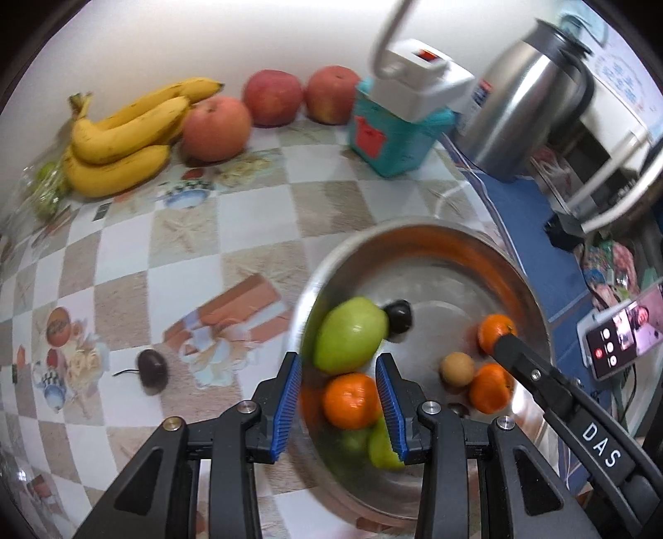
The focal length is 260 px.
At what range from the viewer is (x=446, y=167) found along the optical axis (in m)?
0.273

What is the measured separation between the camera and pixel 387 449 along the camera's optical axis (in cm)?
12.9

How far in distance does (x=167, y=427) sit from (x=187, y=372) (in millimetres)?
107

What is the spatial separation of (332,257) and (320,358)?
0.211 feet

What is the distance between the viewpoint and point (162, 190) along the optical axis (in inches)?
7.73

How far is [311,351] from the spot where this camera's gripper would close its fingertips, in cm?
2.7

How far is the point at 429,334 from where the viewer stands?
0.629ft

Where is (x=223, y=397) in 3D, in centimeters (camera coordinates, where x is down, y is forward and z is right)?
(7.2, 15.2, -7.7)

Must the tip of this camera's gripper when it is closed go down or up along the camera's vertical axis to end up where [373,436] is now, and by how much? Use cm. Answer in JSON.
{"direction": "down", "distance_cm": 5.6}

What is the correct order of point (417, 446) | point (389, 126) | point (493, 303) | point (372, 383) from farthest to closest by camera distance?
point (493, 303)
point (389, 126)
point (372, 383)
point (417, 446)

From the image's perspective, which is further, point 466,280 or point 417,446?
point 466,280

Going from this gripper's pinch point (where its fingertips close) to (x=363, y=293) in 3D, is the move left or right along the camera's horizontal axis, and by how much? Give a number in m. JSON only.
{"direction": "right", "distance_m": 0.020}

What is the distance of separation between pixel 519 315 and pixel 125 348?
13.53 inches

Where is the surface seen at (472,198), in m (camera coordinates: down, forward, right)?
(-0.111, 0.258, 0.163)

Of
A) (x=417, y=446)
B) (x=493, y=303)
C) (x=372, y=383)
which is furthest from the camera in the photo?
(x=493, y=303)

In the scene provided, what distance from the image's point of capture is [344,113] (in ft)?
0.814

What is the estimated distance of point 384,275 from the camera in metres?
0.196

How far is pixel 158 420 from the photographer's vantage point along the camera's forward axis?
0.135 metres

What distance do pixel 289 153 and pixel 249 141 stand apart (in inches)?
2.13

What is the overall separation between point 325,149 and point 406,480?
31.8 cm

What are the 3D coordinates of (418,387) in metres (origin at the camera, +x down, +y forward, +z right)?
(0.037, 0.090, 0.032)

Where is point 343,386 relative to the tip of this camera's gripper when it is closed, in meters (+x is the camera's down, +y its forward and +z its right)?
(0.020, 0.012, 0.005)

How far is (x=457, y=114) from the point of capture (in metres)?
0.353

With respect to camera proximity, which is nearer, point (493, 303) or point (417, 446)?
point (417, 446)

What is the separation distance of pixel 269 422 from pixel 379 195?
0.220m

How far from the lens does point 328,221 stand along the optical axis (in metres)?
0.210

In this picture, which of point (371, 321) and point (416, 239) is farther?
point (416, 239)
